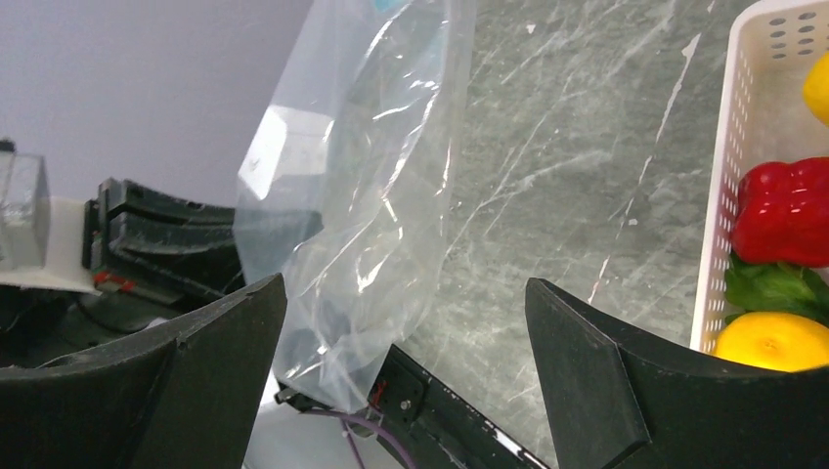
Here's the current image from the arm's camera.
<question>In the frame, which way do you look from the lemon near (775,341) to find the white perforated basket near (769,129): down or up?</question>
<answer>up</answer>
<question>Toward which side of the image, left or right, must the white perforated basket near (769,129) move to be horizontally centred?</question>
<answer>left</answer>
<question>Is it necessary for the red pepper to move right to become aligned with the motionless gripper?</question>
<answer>No.</answer>
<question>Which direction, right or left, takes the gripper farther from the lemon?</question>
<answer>left</answer>
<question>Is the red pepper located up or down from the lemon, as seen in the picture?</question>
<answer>up</answer>
